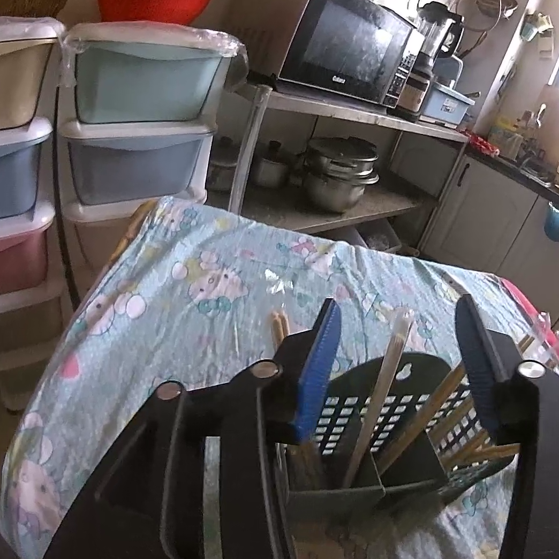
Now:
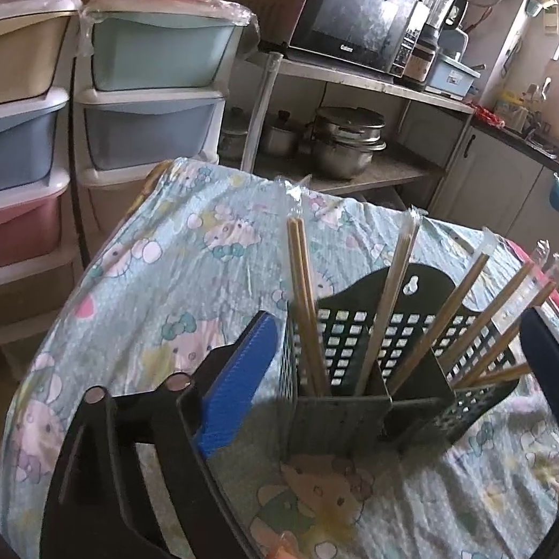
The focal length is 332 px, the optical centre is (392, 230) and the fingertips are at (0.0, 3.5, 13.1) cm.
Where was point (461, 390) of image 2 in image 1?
[456, 464]
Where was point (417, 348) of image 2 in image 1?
[410, 425]
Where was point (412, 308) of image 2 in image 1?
[405, 390]
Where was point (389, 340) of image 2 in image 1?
[381, 418]
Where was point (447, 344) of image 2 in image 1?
[441, 416]
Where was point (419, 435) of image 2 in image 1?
[413, 503]
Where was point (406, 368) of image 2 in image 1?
[399, 443]
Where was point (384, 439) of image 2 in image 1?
[378, 508]
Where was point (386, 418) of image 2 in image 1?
[379, 501]
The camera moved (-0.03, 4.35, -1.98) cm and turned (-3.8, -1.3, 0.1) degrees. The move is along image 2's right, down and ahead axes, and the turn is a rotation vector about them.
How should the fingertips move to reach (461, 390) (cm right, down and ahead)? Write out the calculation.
Same point in image 1: (456, 464)
Lens distortion: too large to triangulate
Estimated depth ≈ 21.5 cm
Right of the camera ≈ 4.9 cm
Down from the camera ≈ 11.5 cm
Offset = (right, down, depth) - fingertips = (4.9, 11.5, 21.5) - (0.0, 3.5, 13.1) = (4.9, 8.0, 8.4) cm
Between the fingers? no
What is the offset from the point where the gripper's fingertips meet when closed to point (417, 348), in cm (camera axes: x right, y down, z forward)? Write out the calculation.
Same point in image 1: (410, 425)
Lens distortion: too large to triangulate
Estimated depth ≈ 25.0 cm
Right of the camera ≈ 1.9 cm
Down from the camera ≈ 9.3 cm
Offset = (right, down, depth) - fingertips = (1.9, 9.3, 25.0) - (0.0, 3.5, 13.1) = (1.9, 5.8, 11.9) cm
Between the fingers? no
